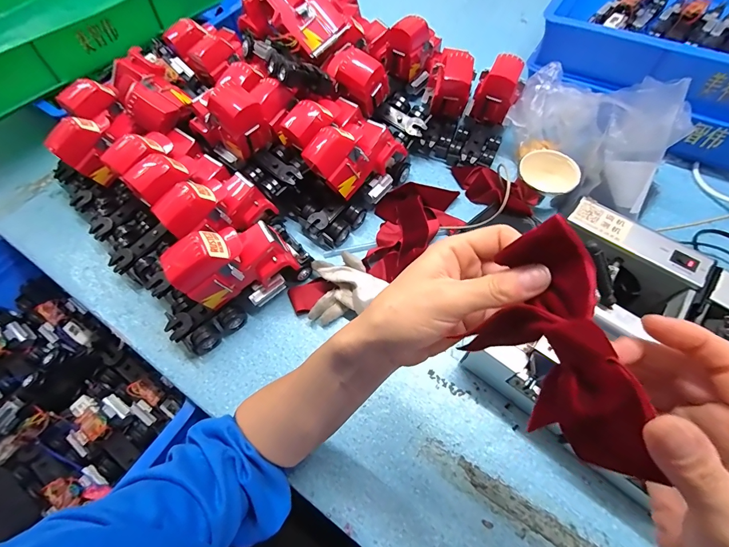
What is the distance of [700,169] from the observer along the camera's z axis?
54.7 centimetres

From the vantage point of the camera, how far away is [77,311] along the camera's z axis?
1.903ft

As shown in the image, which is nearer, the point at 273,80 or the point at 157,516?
the point at 157,516

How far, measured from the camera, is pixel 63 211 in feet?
1.819

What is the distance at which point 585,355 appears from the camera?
0.167 meters

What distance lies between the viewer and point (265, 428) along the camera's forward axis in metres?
0.295

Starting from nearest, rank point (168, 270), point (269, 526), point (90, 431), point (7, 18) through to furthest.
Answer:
point (269, 526) → point (168, 270) → point (90, 431) → point (7, 18)

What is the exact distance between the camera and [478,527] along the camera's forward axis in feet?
1.132

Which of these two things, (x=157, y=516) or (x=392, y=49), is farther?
(x=392, y=49)

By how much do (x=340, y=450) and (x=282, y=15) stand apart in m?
0.601

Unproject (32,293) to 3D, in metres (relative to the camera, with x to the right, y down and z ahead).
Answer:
(-0.588, 0.036, 0.615)

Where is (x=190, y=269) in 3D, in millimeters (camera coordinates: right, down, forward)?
(-184, -4, 369)

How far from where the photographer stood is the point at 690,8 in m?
0.528

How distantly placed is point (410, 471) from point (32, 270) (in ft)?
2.364

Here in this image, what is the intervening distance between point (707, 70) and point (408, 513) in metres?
0.661

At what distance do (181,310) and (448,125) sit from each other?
0.495m

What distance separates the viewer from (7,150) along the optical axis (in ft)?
2.166

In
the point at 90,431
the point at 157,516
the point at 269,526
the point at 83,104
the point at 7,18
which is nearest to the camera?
the point at 157,516

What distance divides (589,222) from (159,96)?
0.592 meters

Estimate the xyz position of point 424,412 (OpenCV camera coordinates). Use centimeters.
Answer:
(6.9, 16.0, 39.9)

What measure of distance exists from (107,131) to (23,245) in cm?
21.8

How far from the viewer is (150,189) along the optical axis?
0.424 meters

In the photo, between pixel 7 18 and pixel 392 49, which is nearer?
pixel 392 49
